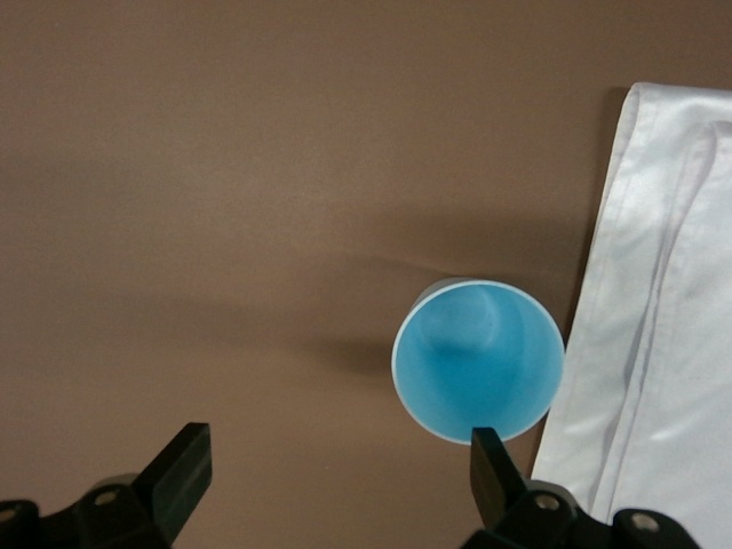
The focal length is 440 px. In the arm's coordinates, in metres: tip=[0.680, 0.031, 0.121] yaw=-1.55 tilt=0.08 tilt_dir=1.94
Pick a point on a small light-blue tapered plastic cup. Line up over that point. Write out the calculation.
Small light-blue tapered plastic cup: at (478, 348)
Where the gripper would land: (367, 353)
Offset right in the image: about 0.070 m
Offset up in the image: about 0.004 m
Image right, in the arm's axes = (cos(yaw), sin(yaw)) = (cos(-1.55), sin(-1.55)) = (0.021, -1.000)
Image up, in the arm's axes = (-sin(yaw), cos(yaw)) = (1.000, 0.021)
Move = offset right * image right + offset up * image up = 0.070 * (0.021, -1.000) + 0.004 * (1.000, 0.021) = (0.005, -0.070) m
Goal = tip + move = (0.680, 0.031) + (0.005, -0.070) = (0.685, -0.039) m
Length of the move = sqrt(0.005^2 + (-0.070)^2) = 0.070 m
Lined up to begin with (within 0.02 m)? 0.070 >= 0.02, so no
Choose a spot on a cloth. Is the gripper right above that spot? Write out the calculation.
Cloth: at (638, 429)
Where the gripper would land: (367, 353)
Offset right in the image: about 0.171 m
Offset up in the image: about -0.049 m
Image right, in the arm's axes = (cos(yaw), sin(yaw)) = (cos(-1.55), sin(-1.55)) = (0.021, -1.000)
Image up, in the arm's axes = (-sin(yaw), cos(yaw)) = (1.000, 0.021)
Move = offset right * image right + offset up * image up = 0.171 * (0.021, -1.000) + (-0.049) * (1.000, 0.021) = (-0.045, -0.172) m
Goal = tip + move = (0.680, 0.031) + (-0.045, -0.172) = (0.635, -0.141) m
Length of the move = sqrt((-0.045)^2 + (-0.172)^2) = 0.178 m
Lined up (within 0.02 m)? 0.178 >= 0.02, so no
